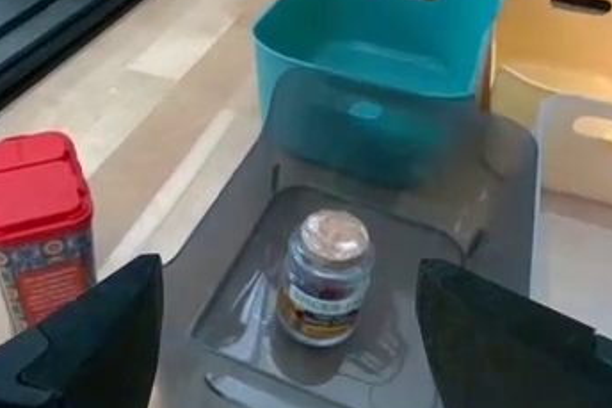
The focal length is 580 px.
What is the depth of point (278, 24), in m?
0.42
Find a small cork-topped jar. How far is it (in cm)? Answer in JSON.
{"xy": [328, 269], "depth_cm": 25.2}
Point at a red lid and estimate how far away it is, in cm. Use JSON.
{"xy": [31, 198], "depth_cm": 24.1}
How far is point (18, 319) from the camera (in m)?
0.27
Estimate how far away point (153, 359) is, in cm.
9.5
